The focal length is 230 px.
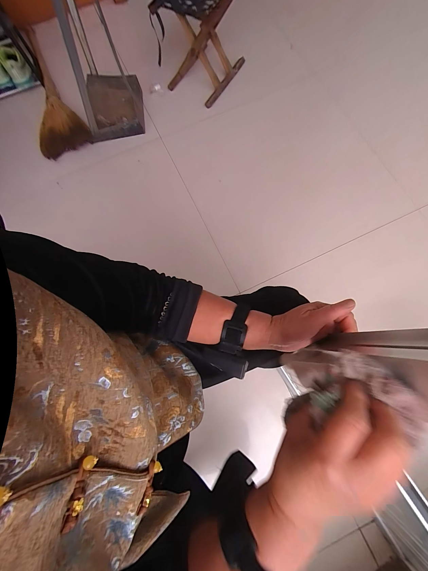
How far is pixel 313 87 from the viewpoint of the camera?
3.878ft

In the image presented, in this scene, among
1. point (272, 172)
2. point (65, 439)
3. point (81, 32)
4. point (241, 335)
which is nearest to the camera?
point (65, 439)

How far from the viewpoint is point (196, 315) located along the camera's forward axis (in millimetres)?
348

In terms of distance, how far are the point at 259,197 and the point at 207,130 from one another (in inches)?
18.98

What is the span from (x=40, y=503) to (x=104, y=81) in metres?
1.556

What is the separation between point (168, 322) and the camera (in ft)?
1.149

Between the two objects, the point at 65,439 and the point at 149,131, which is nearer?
the point at 65,439

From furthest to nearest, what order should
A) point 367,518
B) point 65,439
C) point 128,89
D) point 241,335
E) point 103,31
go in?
point 103,31 → point 128,89 → point 367,518 → point 241,335 → point 65,439

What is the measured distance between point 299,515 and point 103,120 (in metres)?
1.476

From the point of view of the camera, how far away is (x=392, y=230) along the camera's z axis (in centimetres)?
97.2

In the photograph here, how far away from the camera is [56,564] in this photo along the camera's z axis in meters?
0.167

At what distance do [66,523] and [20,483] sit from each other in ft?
0.215

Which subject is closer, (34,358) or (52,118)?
(34,358)

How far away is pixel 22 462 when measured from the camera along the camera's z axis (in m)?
0.158

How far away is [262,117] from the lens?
4.068ft

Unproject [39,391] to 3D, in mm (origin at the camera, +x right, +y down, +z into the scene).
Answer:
(-139, 85, 187)

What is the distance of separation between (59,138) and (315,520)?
1.554 meters

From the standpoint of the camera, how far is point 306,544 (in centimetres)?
20.3

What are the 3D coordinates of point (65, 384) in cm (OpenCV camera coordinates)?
(-12.5, 8.3, 19.7)

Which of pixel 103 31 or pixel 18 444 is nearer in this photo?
pixel 18 444

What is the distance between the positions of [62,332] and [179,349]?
0.813ft

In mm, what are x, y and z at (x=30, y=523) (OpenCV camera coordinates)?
(-119, 154, 152)

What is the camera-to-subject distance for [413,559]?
1.917 feet
